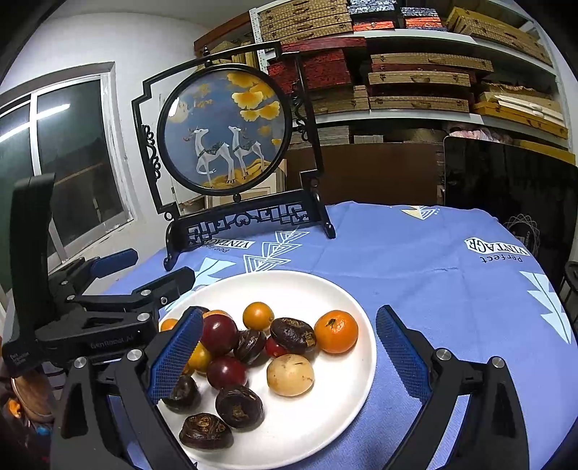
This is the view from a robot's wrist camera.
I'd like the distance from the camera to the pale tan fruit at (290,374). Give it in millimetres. Approx. 166mm.
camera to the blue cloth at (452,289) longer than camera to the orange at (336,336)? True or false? True.
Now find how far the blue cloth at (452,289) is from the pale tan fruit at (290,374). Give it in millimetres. Approx. 241mm.
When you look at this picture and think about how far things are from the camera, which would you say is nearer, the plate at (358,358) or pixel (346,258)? The plate at (358,358).
